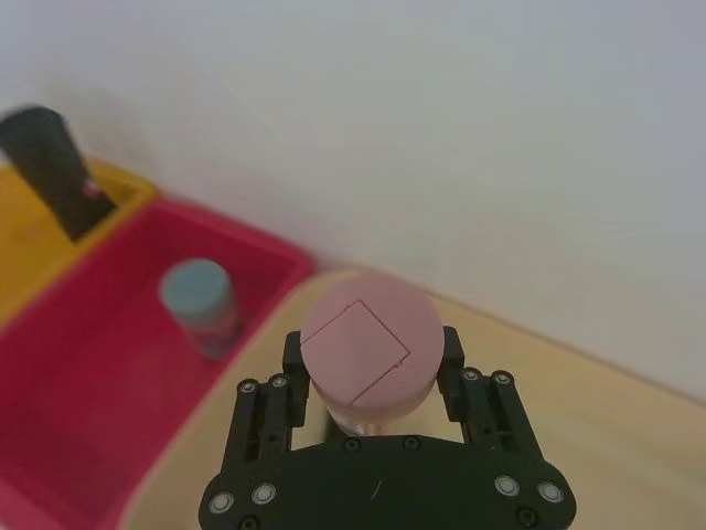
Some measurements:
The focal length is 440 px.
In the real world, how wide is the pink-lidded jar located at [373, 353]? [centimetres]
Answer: roughly 5.1 centimetres
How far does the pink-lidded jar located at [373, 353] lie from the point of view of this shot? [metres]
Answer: That's 0.154 metres.
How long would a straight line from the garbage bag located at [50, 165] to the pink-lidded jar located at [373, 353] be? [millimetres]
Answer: 331 millimetres
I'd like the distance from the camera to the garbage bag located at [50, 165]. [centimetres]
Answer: It's roughly 34.1 centimetres from the lens.
